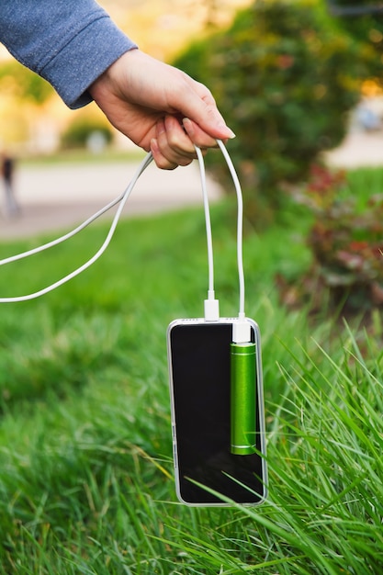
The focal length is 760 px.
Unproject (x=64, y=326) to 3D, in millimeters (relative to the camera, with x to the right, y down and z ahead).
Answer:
(-650, 200, 3914)

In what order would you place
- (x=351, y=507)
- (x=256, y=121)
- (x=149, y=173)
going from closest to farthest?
1. (x=351, y=507)
2. (x=256, y=121)
3. (x=149, y=173)

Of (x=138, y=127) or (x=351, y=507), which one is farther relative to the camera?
(x=138, y=127)

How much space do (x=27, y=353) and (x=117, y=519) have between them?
163cm

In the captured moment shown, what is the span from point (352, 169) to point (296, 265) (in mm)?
2691

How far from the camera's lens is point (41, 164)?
29.5 metres

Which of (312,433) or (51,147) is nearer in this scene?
(312,433)

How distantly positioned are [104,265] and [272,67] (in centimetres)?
197

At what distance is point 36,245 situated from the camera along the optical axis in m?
7.36

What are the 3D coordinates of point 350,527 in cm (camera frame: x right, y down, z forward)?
(24, 36, 114)

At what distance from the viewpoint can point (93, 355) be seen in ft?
10.6

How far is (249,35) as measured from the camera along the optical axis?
5941 millimetres

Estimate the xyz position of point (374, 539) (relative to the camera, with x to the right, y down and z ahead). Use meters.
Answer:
(0.28, 0.39, 1.19)

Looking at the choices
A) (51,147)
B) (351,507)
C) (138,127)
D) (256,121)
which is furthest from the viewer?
(51,147)

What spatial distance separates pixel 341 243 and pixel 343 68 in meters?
3.50

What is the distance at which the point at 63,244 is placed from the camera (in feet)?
25.3

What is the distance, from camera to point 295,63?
5.90m

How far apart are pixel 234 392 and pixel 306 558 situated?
30cm

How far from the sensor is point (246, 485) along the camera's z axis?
129cm

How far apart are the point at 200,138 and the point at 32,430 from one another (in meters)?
1.41

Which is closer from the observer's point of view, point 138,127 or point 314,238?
point 138,127

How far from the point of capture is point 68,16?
146cm

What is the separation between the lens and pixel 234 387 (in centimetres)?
123
